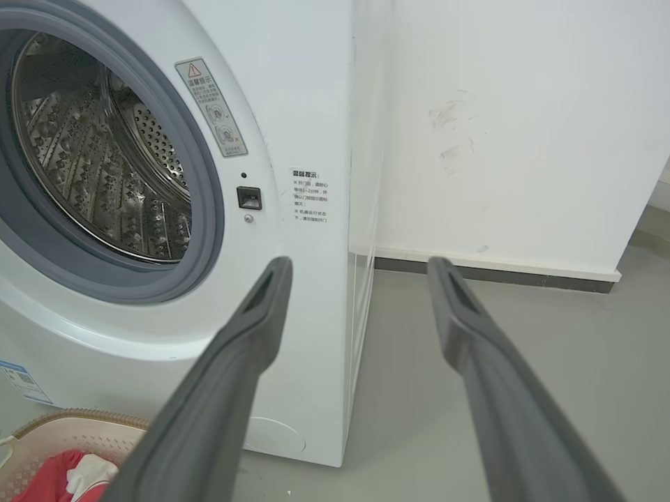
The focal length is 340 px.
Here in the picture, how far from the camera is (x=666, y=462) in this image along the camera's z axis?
560 mm

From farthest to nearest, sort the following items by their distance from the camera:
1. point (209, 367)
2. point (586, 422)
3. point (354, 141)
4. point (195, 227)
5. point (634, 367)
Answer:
point (634, 367)
point (586, 422)
point (195, 227)
point (354, 141)
point (209, 367)

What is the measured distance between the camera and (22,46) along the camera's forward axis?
0.388 meters

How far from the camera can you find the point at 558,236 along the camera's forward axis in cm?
89.4

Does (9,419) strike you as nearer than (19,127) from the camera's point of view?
No

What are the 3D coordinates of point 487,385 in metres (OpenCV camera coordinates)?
(0.035, 0.030, 0.076)

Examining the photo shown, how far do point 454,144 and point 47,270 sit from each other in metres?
0.834

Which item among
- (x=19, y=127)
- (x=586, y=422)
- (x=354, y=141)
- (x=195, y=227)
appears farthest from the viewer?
(x=586, y=422)

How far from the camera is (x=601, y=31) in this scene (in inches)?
25.64

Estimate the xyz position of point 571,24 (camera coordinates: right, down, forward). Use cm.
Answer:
(48.8, -47.0, 66.0)

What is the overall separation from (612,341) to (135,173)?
46.73 inches

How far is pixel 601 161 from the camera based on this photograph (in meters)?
0.778

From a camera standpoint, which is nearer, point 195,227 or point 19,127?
point 195,227

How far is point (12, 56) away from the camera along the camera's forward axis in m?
0.390

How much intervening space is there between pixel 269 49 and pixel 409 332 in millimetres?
732

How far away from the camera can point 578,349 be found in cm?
78.7

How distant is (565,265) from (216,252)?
95.6 cm

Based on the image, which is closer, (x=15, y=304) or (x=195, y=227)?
(x=195, y=227)

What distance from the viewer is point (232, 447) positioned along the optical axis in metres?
0.069

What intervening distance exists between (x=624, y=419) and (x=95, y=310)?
3.120 feet

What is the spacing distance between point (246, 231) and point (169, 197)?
51.8cm

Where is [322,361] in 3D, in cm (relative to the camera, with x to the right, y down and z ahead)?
(-1.6, 13.3, 41.9)

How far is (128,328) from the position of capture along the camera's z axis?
0.493m
